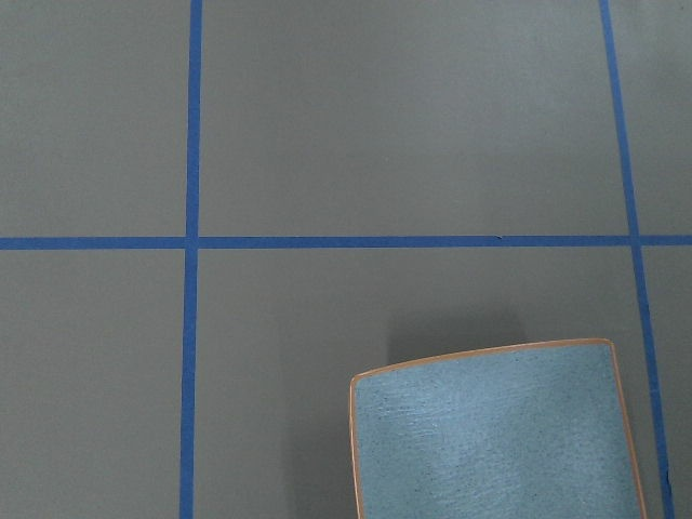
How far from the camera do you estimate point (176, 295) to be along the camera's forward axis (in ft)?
1.34

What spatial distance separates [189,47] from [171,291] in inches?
8.57

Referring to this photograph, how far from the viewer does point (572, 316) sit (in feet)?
1.49

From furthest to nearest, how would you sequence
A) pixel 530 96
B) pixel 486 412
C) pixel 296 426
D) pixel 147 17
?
pixel 530 96
pixel 147 17
pixel 296 426
pixel 486 412

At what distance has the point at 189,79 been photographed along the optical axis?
0.44m

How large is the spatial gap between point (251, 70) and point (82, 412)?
317mm

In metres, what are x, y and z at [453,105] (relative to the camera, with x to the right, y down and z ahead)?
(0.101, -0.147, 0.471)

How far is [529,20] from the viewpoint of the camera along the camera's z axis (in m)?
0.50

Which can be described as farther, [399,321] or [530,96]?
[530,96]

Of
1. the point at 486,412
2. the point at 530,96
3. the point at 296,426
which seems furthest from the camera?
the point at 530,96

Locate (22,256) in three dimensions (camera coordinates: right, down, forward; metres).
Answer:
(-0.258, -0.004, 0.398)

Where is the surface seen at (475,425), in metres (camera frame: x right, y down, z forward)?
(0.098, 0.124, 0.379)

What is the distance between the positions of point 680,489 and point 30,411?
0.55 metres

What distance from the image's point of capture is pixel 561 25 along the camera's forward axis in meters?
0.50

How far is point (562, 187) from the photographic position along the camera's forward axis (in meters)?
0.47

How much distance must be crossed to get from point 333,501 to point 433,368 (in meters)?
0.14

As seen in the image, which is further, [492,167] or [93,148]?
[492,167]

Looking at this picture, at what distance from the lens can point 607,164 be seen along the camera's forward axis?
48.3 centimetres

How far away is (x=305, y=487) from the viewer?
399 millimetres

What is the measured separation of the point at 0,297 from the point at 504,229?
0.42 m

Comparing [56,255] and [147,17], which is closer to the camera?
[56,255]

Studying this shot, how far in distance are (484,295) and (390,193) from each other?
12.4 centimetres

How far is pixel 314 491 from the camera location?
399mm
